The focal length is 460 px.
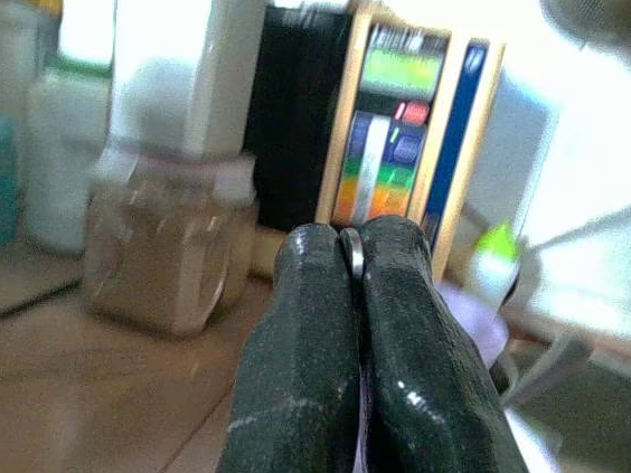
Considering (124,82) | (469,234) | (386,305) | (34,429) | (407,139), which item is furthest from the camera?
(469,234)

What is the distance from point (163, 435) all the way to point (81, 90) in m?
0.326

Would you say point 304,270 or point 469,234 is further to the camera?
point 469,234

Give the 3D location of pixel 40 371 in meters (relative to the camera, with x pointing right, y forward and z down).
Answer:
(-0.179, 0.292, 0.088)

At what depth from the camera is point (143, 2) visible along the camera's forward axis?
0.936 feet

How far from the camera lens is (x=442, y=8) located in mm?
516

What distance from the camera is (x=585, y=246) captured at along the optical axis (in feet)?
1.763

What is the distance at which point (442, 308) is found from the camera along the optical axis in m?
0.069

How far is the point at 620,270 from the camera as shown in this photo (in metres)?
0.534

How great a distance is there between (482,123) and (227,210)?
0.232 meters

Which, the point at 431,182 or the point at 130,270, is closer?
the point at 130,270

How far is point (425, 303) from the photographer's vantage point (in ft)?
0.221

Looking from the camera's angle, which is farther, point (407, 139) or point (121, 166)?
point (407, 139)

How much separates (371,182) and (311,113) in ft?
0.280

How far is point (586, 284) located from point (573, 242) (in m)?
0.056

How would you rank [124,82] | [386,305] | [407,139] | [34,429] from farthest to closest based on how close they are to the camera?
[407,139], [124,82], [34,429], [386,305]

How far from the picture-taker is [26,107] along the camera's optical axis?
1.417ft

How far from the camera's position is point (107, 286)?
34.2cm

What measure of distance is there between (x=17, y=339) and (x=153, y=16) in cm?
24.3

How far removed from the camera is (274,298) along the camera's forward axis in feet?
0.257

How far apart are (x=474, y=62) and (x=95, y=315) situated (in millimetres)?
378

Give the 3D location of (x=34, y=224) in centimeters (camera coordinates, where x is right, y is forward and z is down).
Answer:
(-29.0, 45.8, -1.3)

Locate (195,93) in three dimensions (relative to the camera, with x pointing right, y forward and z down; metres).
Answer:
(-0.080, 0.296, -0.095)
